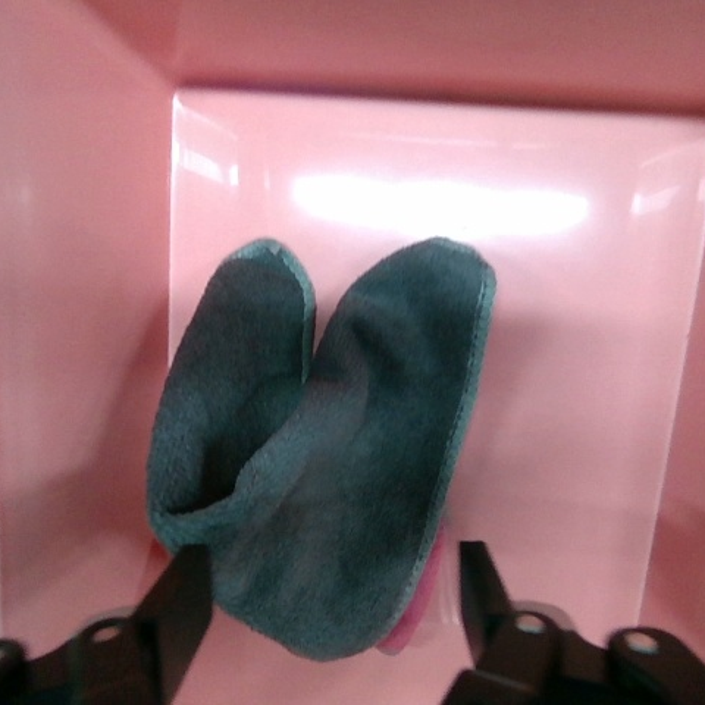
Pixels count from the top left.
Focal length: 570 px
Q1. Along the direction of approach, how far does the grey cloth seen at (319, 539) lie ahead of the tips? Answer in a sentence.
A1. Moving straight along its axis, the tool tip reaches the level of the grey cloth seen at (319, 539) after 0.7 in.

